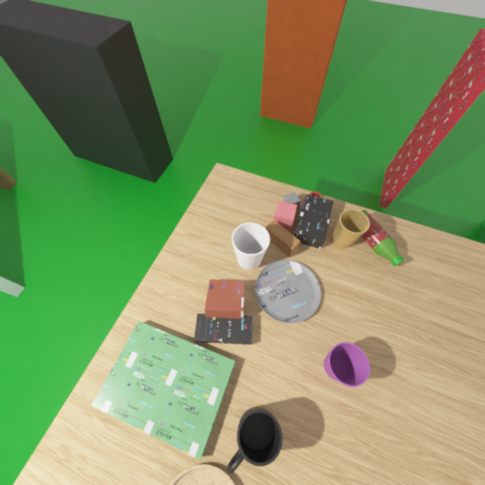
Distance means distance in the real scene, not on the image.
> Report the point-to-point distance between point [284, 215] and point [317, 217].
~0.090 m.
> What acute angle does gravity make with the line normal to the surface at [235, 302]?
~18°.
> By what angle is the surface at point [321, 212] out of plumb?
~90°.
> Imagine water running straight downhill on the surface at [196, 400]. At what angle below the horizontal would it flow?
~0°.
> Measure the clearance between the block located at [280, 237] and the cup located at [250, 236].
~0.044 m.
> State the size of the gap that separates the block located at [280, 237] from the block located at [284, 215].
~0.012 m.
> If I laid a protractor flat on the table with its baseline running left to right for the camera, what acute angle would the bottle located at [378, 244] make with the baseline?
~62°.
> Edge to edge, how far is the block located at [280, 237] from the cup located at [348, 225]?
~0.097 m.
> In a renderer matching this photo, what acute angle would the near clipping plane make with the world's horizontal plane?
~29°.
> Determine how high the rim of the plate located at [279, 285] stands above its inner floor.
~0.009 m.
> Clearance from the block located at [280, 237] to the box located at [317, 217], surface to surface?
~0.012 m.
